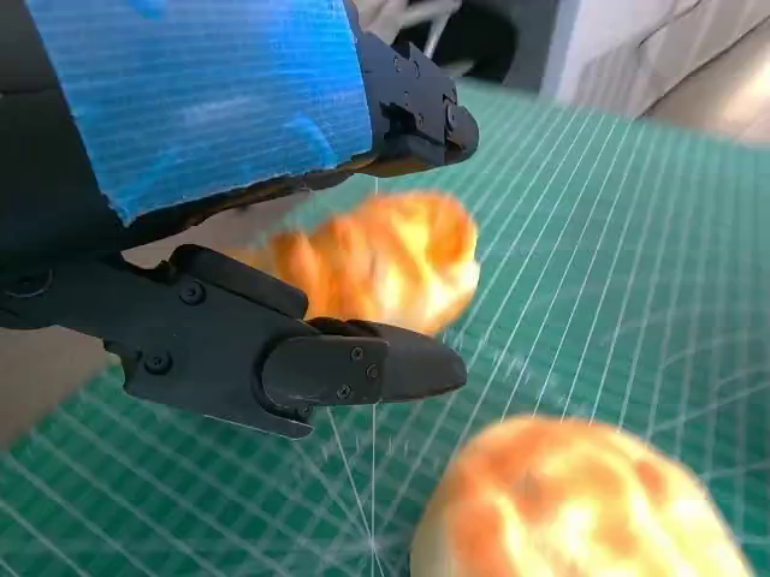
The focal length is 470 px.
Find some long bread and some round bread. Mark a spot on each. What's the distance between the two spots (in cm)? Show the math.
Long bread: pixel (390, 257), depth ≈ 17.0 cm
Round bread: pixel (576, 500), depth ≈ 9.7 cm
Offset in the image plane ≈ 6.7 cm
Depth offset = 17.0 - 9.7 = 7.3 cm
Distance = √(offset in the image plane² + depth offset²) = √(6.7² + 7.3²) = 9.9 cm
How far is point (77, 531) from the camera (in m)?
0.14
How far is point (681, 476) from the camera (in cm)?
10.7
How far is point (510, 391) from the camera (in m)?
0.17
